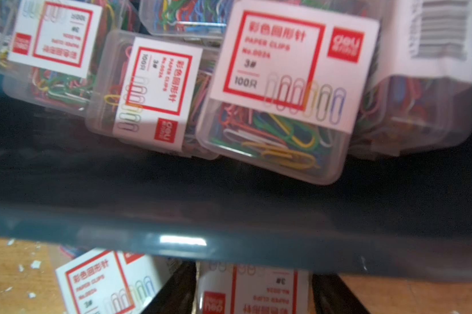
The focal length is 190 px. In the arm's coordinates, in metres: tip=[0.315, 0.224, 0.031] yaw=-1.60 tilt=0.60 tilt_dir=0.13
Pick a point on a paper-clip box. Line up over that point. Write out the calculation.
Paper-clip box: pixel (250, 300)
Going straight down, the gripper lands at: (256, 269)
Error right in the picture ≈ -0.002 m
Error up in the picture ≈ -0.010 m
Picture right, in the arm's axes = (cos(yaw), sin(yaw)) = (cos(-1.60), sin(-1.60)) = (-0.029, -1.000)
Picture up, in the arm's axes = (-sin(yaw), cos(yaw)) = (1.000, -0.029)
Move = error right · picture right + error up · picture up = -0.002 · (-0.029, -1.000) + (-0.010) · (1.000, -0.029) = (-0.010, 0.002) m
New position = tip + move = (0.315, 0.224) + (-0.010, 0.002) = (0.305, 0.226) m
Length of the move = √((-0.010)² + 0.002²) = 0.010 m
Lined up before moving (within 0.02 m)? 0.010 < 0.02, so yes
